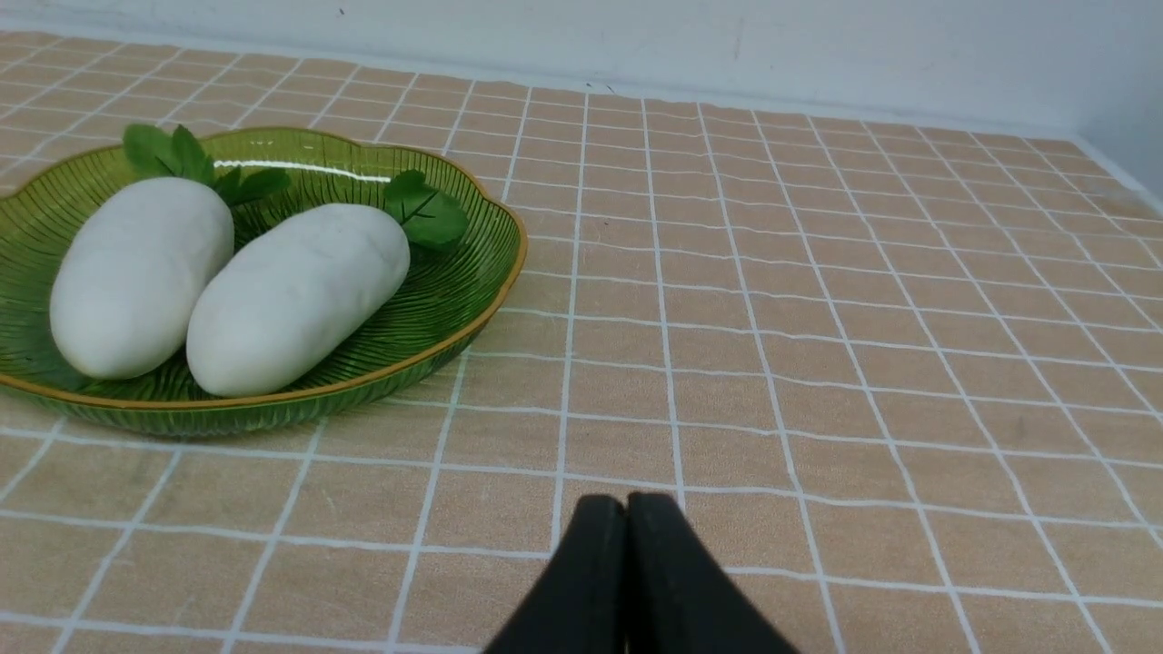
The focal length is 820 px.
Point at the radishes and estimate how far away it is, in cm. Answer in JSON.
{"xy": [226, 281], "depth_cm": 33.4}
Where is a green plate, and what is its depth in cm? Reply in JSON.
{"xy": [437, 300], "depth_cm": 40.7}
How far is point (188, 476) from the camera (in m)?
0.309
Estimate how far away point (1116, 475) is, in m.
0.372
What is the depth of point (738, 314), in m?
0.446
